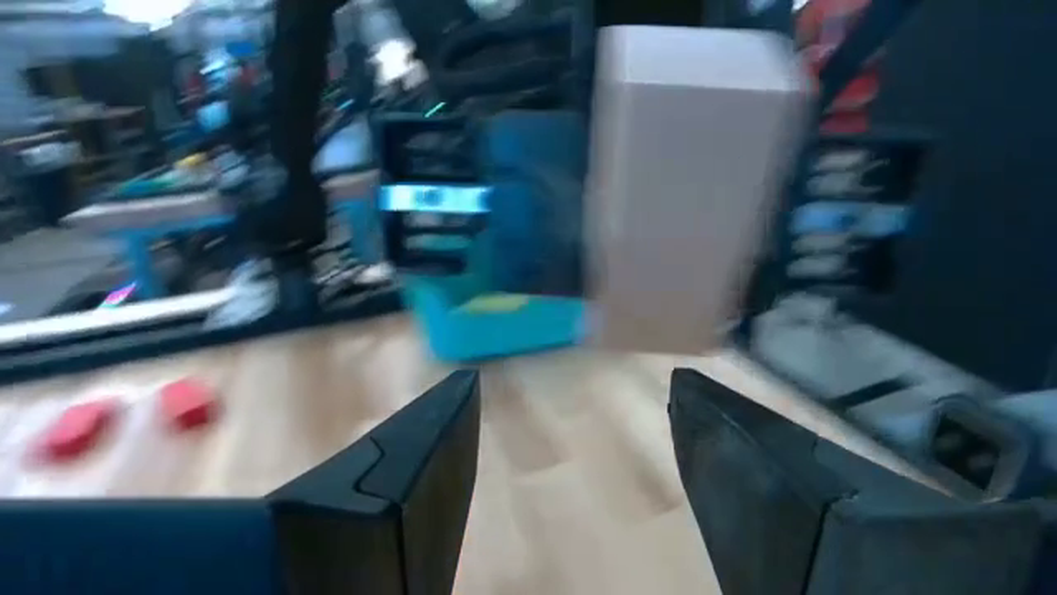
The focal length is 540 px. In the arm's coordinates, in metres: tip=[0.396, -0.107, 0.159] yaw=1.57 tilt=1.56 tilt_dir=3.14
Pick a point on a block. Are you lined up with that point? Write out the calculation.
Block: pixel (694, 182)
Where the gripper would land, going straight down: below the image
Offset right in the image ≈ 0.022 m
Offset up in the image ≈ 0.000 m
Image right, in the arm's axes = (cos(yaw), sin(yaw)) = (cos(1.57), sin(1.57)) = (0.001, 1.000)
Image up, in the arm's axes = (-sin(yaw), cos(yaw)) = (-1.000, 0.001)
Move = offset right × image right + offset up × image up = 0.022 × (0.001, 1.000) + 0.000 × (-1.000, 0.001) = (0.000, 0.022) m
Target = tip + move = (0.396, -0.107) + (0.000, 0.022) = (0.396, -0.085) m
Distance to move = √(0.000² + 0.022²) = 0.022 m
Lined up (within 0.02 m)? 0.022 ≥ 0.02, so no
